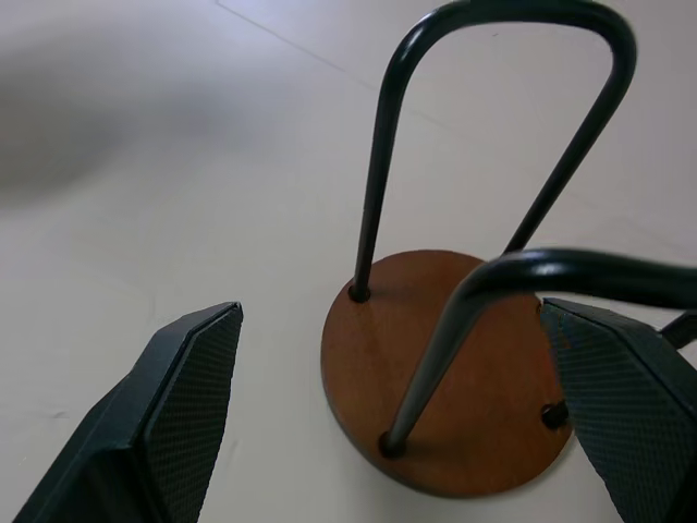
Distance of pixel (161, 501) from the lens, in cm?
6.0 cm
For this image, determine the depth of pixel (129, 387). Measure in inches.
2.5 in
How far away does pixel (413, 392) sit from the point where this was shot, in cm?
11.0 cm
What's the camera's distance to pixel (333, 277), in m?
0.193 m
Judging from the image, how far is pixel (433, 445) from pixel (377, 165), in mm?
100 mm
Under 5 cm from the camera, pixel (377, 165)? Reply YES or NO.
NO
